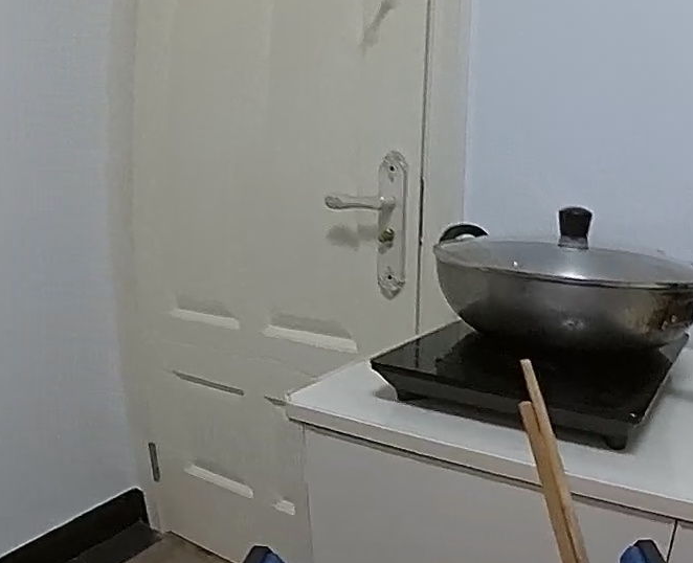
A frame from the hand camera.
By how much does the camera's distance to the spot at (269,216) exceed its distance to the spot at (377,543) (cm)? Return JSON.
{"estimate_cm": 69.0}

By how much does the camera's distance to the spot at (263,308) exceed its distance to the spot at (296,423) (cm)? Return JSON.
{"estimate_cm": 70.3}

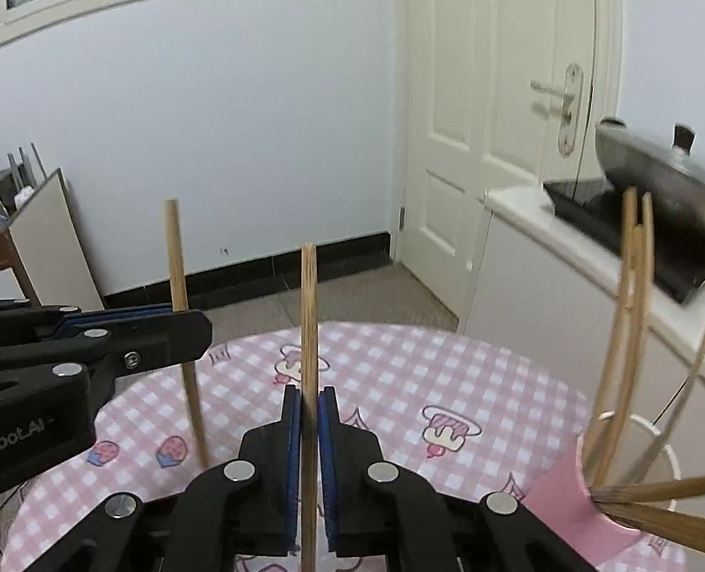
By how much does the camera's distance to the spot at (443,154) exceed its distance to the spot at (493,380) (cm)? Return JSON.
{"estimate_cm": 101.9}

